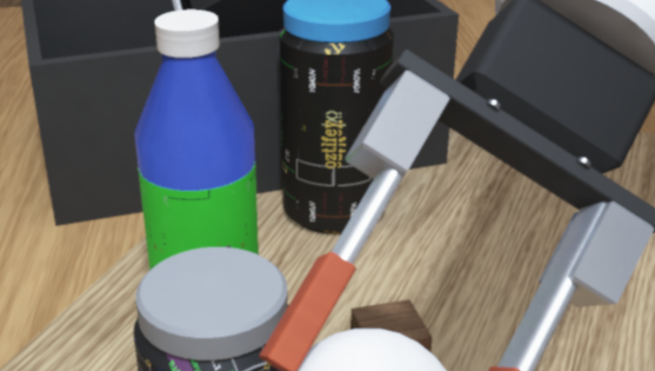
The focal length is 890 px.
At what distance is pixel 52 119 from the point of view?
581 mm

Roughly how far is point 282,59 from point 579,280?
32.6 centimetres

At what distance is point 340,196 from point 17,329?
0.721ft

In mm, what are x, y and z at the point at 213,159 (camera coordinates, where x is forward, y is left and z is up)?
(429, 55, 13)

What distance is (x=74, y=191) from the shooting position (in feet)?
2.004

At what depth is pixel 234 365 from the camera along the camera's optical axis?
35.6cm

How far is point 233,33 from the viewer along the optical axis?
2.078 ft

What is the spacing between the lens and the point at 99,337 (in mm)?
512

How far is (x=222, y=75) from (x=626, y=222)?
0.217m

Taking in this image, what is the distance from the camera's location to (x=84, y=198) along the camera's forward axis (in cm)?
61.6

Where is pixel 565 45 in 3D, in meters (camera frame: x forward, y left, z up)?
(0.291, -0.075, 0.045)

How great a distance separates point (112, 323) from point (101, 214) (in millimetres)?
123

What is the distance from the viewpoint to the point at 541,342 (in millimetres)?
278

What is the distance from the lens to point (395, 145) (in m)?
0.276

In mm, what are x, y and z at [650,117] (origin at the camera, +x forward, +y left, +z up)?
(780, -274, 58)

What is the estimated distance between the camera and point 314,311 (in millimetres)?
263
